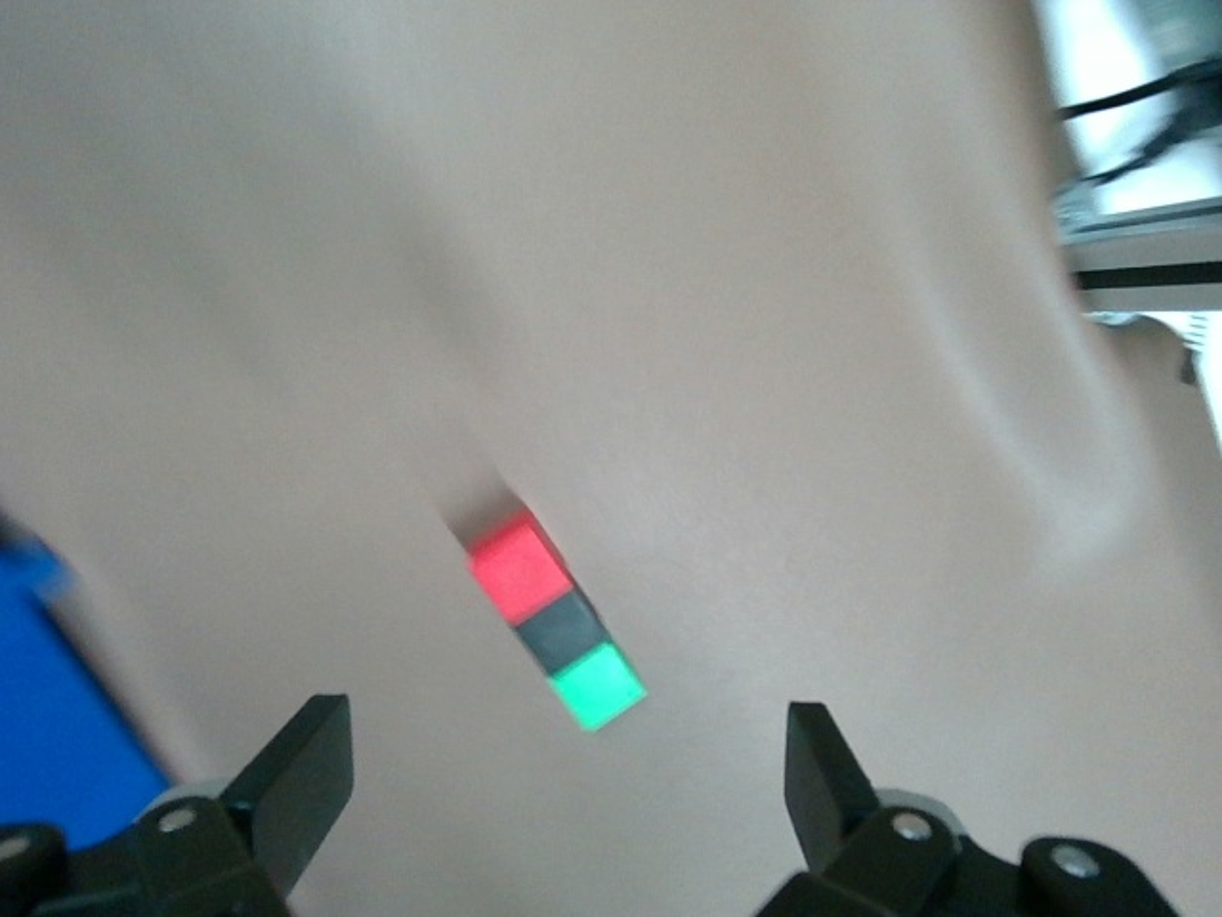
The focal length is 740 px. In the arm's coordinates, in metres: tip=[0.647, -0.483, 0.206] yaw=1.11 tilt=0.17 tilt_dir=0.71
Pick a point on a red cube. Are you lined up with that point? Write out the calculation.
Red cube: at (512, 566)
Going straight down, the gripper lands at: (532, 535)
Error right in the picture ≈ -0.009 m
Error up in the picture ≈ -0.015 m
Picture right, in the arm's axes = (cos(yaw), sin(yaw)) = (cos(1.11), sin(1.11)) = (0.445, 0.896)
Picture up, in the arm's axes = (-sin(yaw), cos(yaw)) = (-0.896, 0.445)
Move = error right * picture right + error up * picture up = -0.009 * (0.445, 0.896) + (-0.015) * (-0.896, 0.445) = (0.009, -0.015) m
New position = tip + move = (0.647, -0.483) + (0.009, -0.015) = (0.656, -0.498) m
Distance to move = sqrt(0.009^2 + (-0.015)^2) = 0.017 m
Lined up (within 0.02 m)? 0.017 < 0.02, so yes
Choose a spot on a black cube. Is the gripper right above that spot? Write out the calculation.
Black cube: at (558, 627)
Going straight down, the gripper lands at: (532, 535)
Error right in the picture ≈ 0.012 m
Error up in the picture ≈ -0.049 m
Picture right, in the arm's axes = (cos(yaw), sin(yaw)) = (cos(1.11), sin(1.11)) = (0.445, 0.896)
Picture up, in the arm's axes = (-sin(yaw), cos(yaw)) = (-0.896, 0.445)
Move = error right * picture right + error up * picture up = 0.012 * (0.445, 0.896) + (-0.049) * (-0.896, 0.445) = (0.049, -0.011) m
New position = tip + move = (0.647, -0.483) + (0.049, -0.011) = (0.696, -0.494) m
Distance to move = sqrt(0.049^2 + (-0.011)^2) = 0.050 m
Lined up (within 0.02 m)? 0.050 >= 0.02, so no
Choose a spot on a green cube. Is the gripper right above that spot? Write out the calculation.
Green cube: at (602, 690)
Going straight down, the gripper lands at: (532, 535)
Error right in the picture ≈ 0.032 m
Error up in the picture ≈ -0.086 m
Picture right, in the arm's axes = (cos(yaw), sin(yaw)) = (cos(1.11), sin(1.11)) = (0.445, 0.896)
Picture up, in the arm's axes = (-sin(yaw), cos(yaw)) = (-0.896, 0.445)
Move = error right * picture right + error up * picture up = 0.032 * (0.445, 0.896) + (-0.086) * (-0.896, 0.445) = (0.091, -0.010) m
New position = tip + move = (0.647, -0.483) + (0.091, -0.010) = (0.738, -0.493) m
Distance to move = sqrt(0.091^2 + (-0.010)^2) = 0.092 m
Lined up (within 0.02 m)? 0.092 >= 0.02, so no
